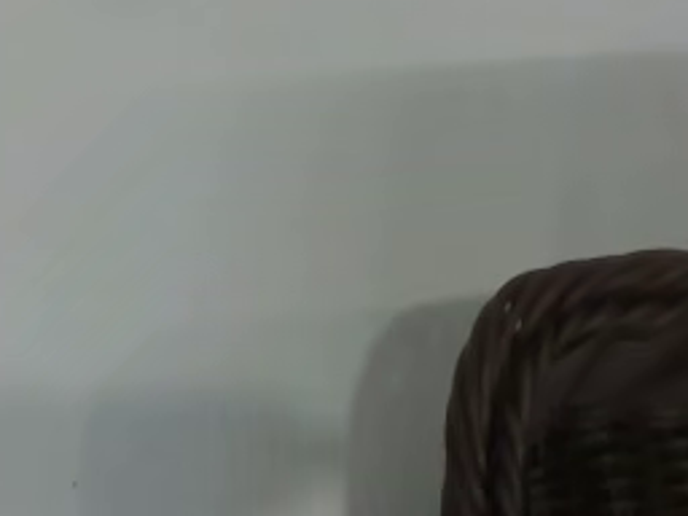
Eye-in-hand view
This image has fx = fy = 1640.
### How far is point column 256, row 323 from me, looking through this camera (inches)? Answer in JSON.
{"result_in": 16.7}

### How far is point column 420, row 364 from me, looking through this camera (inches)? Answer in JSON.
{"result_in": 16.8}

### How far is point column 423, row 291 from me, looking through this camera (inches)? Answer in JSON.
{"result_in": 17.0}

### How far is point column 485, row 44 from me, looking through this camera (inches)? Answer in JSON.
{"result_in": 17.5}

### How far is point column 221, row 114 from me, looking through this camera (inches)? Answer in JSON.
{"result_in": 17.1}

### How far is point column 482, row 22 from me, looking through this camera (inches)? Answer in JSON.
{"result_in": 17.6}

